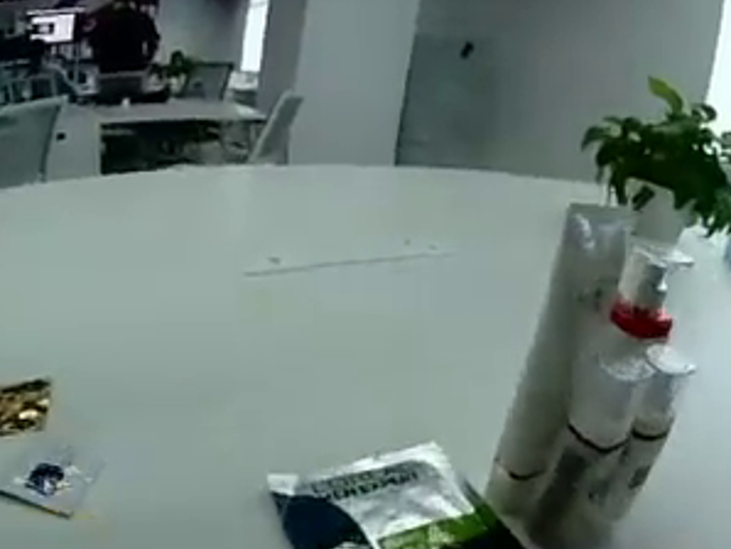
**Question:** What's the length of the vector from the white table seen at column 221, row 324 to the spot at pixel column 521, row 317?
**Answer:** 0.31 meters

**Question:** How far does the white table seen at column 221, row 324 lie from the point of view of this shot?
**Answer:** 0.46 meters

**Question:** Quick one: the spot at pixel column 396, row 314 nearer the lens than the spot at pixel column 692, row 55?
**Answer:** yes

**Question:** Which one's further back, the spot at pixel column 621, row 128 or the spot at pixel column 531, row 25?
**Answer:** the spot at pixel column 531, row 25

